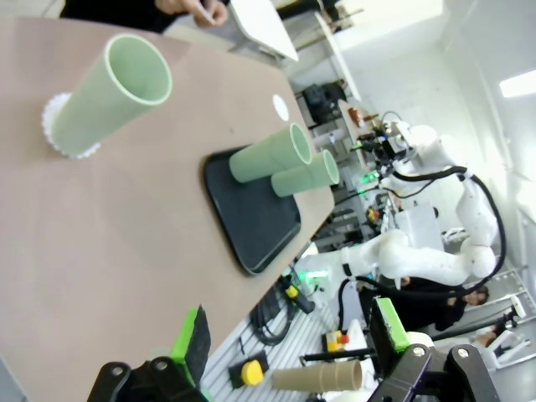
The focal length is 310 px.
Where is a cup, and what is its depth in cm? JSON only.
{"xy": [283, 151], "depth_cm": 56.5}
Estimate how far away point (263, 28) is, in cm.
115.0
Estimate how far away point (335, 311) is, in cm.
129.0
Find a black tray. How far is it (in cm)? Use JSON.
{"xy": [260, 221], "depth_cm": 69.2}
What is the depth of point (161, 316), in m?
0.394
